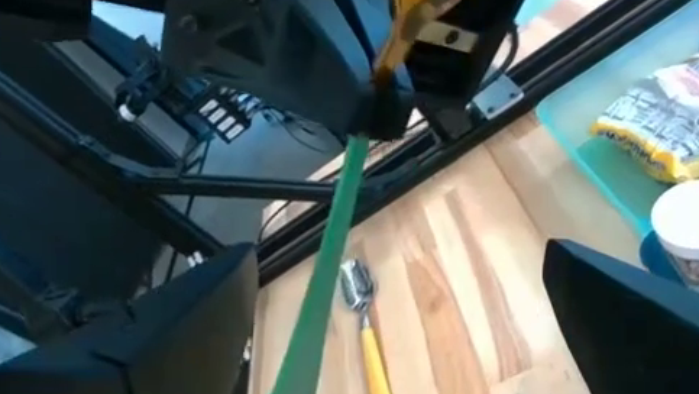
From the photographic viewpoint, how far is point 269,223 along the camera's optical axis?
77.9 cm

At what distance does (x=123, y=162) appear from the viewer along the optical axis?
553mm

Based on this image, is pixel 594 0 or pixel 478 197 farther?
pixel 594 0

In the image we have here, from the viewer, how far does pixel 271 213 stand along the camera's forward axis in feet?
2.64

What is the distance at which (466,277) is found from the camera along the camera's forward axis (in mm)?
455

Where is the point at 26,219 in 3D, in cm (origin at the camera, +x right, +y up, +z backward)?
(-168.1, -11.6, -250.4)

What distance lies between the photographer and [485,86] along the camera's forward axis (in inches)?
22.80

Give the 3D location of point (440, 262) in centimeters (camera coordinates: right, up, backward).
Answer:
(9.5, -6.8, -48.9)

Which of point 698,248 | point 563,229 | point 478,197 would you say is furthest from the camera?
point 478,197

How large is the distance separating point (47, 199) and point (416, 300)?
2629 mm

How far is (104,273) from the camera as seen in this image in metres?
2.88

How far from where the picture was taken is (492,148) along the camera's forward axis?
0.55m

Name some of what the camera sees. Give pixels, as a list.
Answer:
- green-handled spoon [339, 219]

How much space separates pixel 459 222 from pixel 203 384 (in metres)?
0.45

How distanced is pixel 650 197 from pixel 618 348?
0.36 meters

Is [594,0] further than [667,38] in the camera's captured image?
Yes

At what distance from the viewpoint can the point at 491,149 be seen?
54.8cm
